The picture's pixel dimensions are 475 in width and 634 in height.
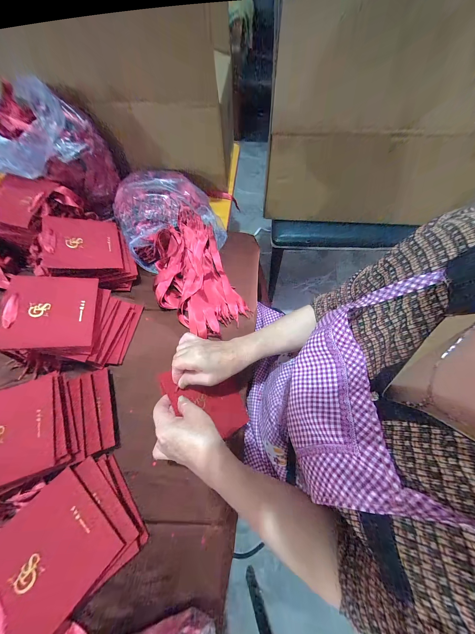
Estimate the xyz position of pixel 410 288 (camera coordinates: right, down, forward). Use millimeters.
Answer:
(183, -30, 217)

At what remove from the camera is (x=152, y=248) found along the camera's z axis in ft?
1.71

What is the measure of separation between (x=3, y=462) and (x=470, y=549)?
1.773ft

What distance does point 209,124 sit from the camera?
0.71m

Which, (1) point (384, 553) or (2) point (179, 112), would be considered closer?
(1) point (384, 553)

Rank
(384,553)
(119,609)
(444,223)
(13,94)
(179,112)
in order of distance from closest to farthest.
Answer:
(384,553) → (444,223) → (119,609) → (13,94) → (179,112)

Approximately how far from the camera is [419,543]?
0.15 metres

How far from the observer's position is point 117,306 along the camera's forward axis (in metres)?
0.46

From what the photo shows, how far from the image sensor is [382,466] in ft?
0.59

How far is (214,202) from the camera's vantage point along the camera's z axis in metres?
0.73

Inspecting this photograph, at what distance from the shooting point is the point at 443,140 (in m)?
0.49

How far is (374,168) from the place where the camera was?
1.808 feet

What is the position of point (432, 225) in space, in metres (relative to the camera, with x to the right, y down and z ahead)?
(0.217, -0.102, 0.229)

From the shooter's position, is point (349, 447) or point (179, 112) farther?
point (179, 112)

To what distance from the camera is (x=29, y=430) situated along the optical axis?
12.94 inches

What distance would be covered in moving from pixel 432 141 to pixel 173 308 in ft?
2.43

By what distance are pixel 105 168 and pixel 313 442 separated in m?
0.80

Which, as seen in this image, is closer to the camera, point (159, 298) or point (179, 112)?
point (159, 298)

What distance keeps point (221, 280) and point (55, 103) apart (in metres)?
0.56

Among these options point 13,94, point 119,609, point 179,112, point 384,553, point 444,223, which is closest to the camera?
point 384,553

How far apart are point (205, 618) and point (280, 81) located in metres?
0.77

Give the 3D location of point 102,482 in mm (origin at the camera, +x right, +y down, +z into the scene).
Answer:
(-218, 266, 329)

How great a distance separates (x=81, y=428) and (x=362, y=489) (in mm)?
421
